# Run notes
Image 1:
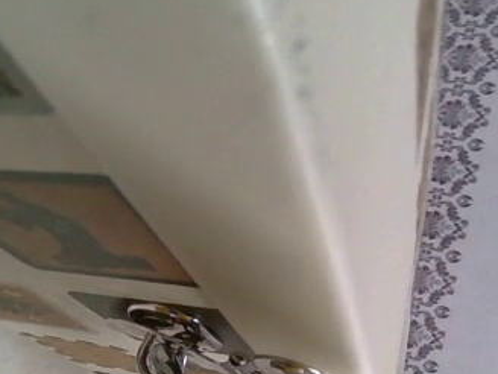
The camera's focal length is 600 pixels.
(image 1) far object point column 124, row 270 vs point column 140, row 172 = Point column 124, row 270
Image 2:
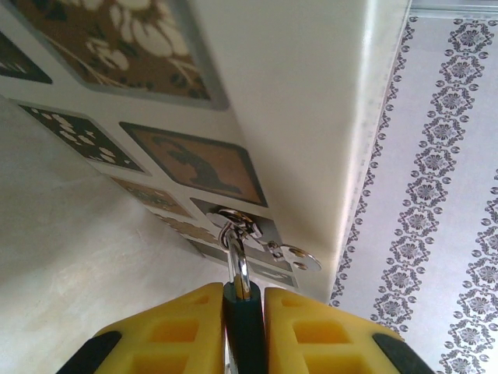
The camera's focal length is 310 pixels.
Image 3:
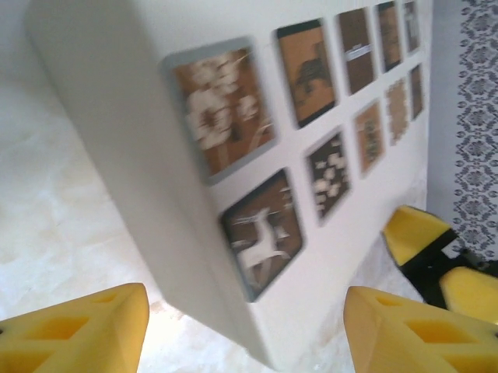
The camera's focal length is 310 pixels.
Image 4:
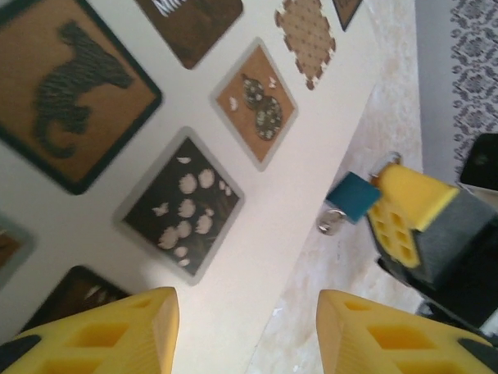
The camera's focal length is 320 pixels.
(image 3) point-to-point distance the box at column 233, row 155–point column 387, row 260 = 436 millimetres
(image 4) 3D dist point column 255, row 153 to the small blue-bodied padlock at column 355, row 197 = 95 millimetres
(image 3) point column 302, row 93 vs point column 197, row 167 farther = Point column 302, row 93
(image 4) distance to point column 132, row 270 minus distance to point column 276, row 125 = -44 millimetres
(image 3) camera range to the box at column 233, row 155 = 100 millimetres
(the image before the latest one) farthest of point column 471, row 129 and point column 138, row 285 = Point column 471, row 129
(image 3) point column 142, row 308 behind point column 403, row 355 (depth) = 28 millimetres
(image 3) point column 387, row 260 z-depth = 458 millimetres
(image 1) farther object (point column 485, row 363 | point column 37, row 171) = Point column 485, row 363
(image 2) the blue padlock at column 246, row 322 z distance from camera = 80 millimetres
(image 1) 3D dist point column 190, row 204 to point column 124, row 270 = 26 millimetres
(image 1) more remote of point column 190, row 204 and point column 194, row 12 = Point column 190, row 204
